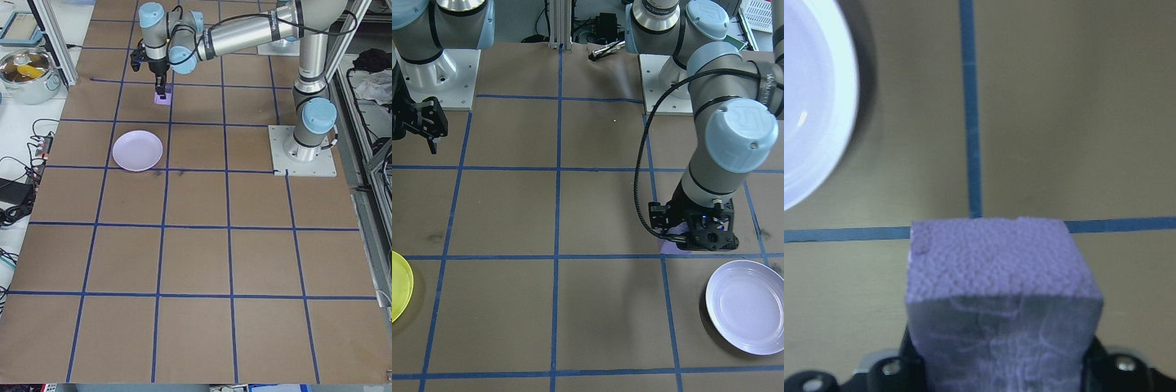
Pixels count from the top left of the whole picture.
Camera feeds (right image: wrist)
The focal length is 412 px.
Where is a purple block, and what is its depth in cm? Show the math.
Pixel: (998, 298)
Endpoints: (906, 305), (1103, 305)
Apparent span = 1103 - 906 = 197 px
Physical span ~ 5.5 cm
Distance = focal length * physical span / apparent span = 412 * 5.5 / 197 = 11.5 cm
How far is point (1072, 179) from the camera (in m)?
0.301
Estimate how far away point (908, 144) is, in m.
0.296
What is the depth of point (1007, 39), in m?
0.281
